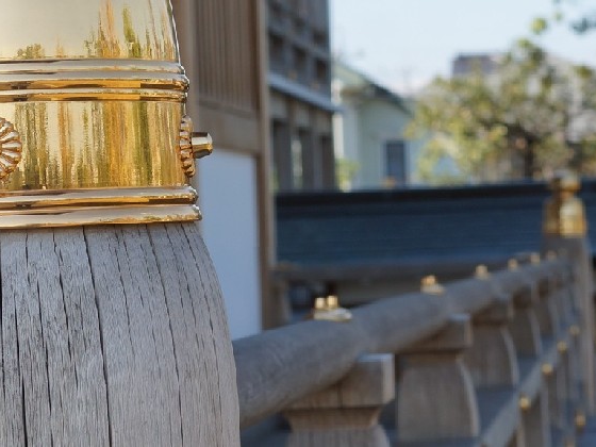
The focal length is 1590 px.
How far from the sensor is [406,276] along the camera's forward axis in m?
11.6

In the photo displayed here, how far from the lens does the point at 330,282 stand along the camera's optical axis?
12.8 metres

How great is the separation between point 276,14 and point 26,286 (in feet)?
56.0

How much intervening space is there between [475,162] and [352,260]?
2300cm

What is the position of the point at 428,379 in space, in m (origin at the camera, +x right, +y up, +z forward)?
(0.28, -0.34, 3.46)

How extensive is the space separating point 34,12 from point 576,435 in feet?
27.7

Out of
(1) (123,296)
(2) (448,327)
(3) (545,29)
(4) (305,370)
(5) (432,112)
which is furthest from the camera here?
(5) (432,112)

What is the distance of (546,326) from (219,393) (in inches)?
288

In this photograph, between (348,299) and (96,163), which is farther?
(348,299)

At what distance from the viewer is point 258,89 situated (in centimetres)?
803

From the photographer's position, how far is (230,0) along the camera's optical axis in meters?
7.48

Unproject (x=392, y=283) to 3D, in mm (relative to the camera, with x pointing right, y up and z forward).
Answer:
(819, -523, 13789)

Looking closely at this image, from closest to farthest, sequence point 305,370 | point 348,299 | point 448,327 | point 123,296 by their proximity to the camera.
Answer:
point 123,296 → point 305,370 → point 448,327 → point 348,299

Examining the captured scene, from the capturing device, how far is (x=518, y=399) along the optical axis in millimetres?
5058

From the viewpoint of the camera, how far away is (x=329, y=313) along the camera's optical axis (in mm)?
2490

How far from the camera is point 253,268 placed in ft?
27.8

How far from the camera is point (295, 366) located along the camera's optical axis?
6.61 feet

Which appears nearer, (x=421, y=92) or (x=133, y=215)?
(x=133, y=215)

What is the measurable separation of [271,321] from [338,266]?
289cm

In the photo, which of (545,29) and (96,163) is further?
(545,29)

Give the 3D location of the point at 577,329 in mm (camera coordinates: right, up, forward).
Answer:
(1907, -723, 10827)

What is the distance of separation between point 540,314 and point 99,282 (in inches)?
290

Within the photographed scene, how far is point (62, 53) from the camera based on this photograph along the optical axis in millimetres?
1098
